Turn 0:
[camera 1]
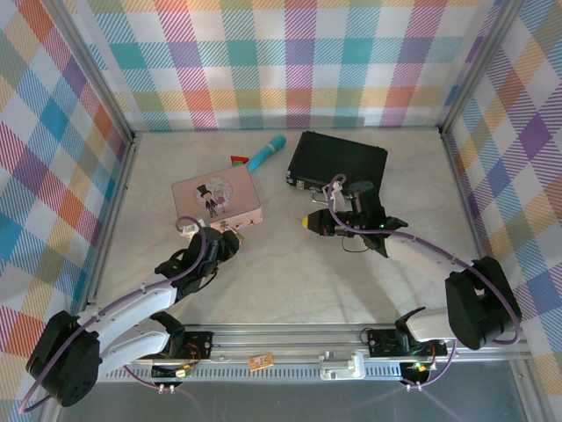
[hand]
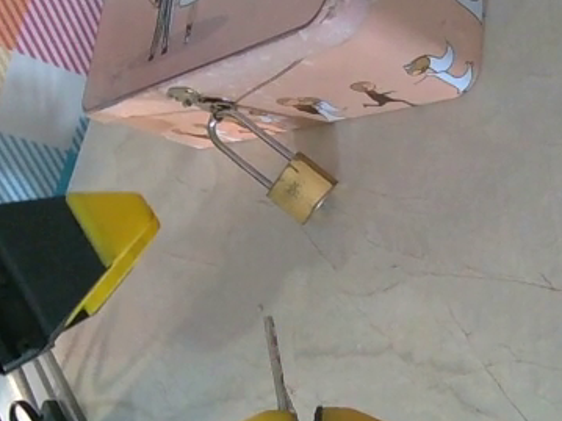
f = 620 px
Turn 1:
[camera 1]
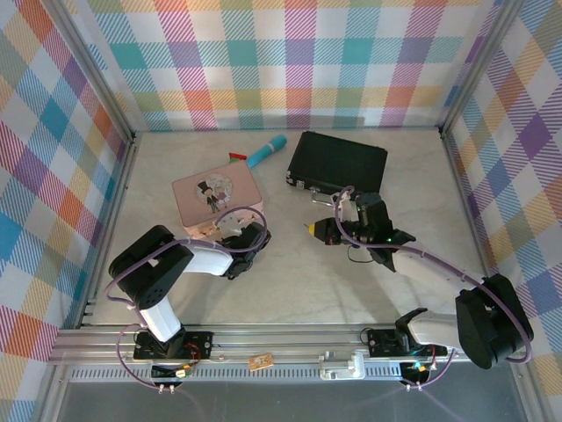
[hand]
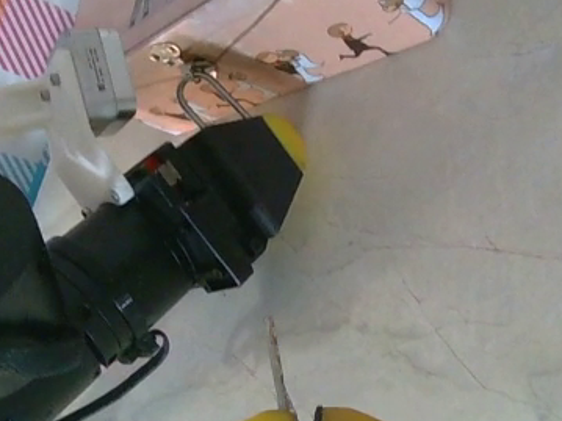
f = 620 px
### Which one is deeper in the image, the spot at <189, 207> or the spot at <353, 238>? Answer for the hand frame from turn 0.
the spot at <189, 207>

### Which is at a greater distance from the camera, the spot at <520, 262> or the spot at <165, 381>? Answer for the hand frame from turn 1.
the spot at <165, 381>

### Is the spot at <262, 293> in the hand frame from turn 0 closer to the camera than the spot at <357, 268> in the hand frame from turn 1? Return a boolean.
false

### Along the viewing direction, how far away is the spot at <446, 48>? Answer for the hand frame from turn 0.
about 248 millimetres

